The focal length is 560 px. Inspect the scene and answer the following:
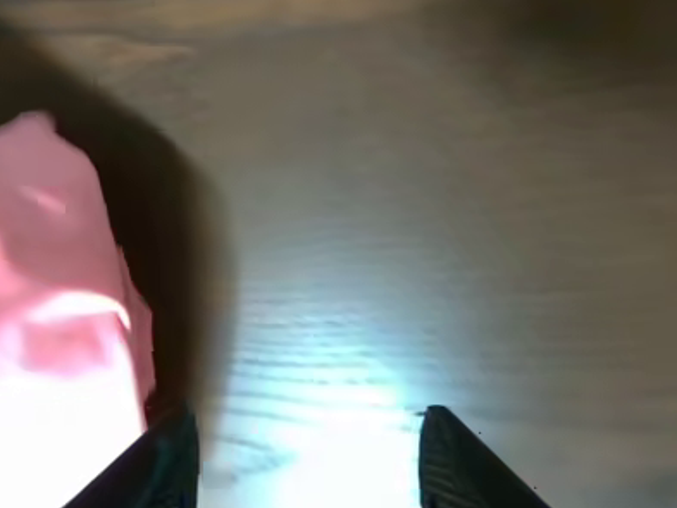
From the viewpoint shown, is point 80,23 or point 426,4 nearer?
point 426,4

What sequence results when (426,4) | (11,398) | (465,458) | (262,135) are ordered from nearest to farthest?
1. (465,458)
2. (11,398)
3. (426,4)
4. (262,135)

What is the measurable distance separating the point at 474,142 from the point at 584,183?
42 millimetres

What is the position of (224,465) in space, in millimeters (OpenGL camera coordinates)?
(-53, -99, -259)

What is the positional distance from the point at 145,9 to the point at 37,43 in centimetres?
5.7

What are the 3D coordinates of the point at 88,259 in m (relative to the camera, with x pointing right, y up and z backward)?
(-0.091, -0.002, -0.199)

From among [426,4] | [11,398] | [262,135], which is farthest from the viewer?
[262,135]

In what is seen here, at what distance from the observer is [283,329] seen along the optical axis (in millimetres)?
241

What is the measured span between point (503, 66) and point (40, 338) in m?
0.189

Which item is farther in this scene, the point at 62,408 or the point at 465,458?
the point at 62,408

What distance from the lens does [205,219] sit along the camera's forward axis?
23.9 centimetres

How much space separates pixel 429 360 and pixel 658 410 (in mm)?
86

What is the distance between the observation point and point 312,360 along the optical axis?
0.240m

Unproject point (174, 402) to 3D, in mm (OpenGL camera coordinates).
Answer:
(-77, -69, -259)

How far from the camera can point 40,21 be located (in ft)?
0.786

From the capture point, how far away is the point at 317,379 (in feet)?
0.792

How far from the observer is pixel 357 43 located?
0.214 meters

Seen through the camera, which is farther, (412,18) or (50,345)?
(412,18)

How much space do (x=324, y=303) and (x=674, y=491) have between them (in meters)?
0.151

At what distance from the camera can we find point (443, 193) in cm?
21.7

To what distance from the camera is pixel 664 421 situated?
0.707 feet

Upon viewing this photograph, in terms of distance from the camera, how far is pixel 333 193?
226 millimetres

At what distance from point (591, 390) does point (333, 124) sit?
143 mm
